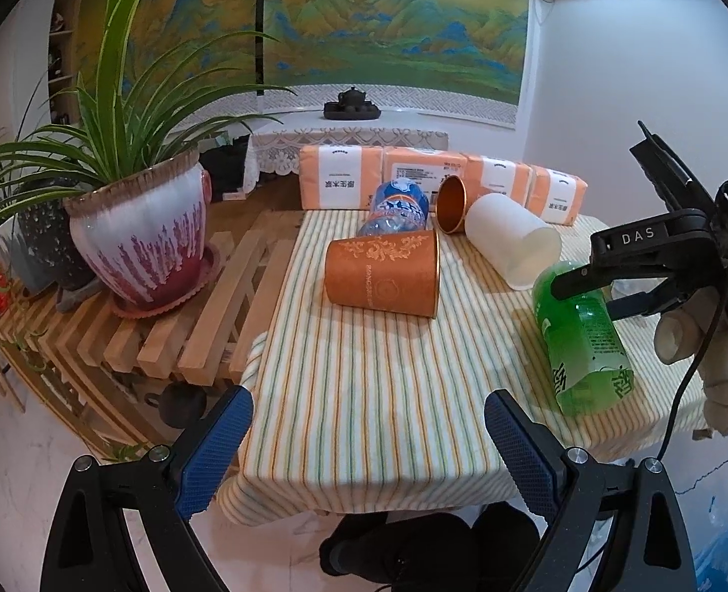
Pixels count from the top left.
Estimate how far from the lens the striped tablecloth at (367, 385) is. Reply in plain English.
About 7.8in.
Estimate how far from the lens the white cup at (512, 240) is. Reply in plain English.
About 10.0in.
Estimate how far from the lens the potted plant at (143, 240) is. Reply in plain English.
About 8.1in.
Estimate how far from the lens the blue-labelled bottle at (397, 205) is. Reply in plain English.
About 10.8in.
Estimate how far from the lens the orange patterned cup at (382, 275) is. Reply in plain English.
About 8.5in.
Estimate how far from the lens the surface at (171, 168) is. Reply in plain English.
About 8.0in.
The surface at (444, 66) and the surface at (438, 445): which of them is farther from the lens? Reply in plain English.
My answer is the surface at (444, 66).
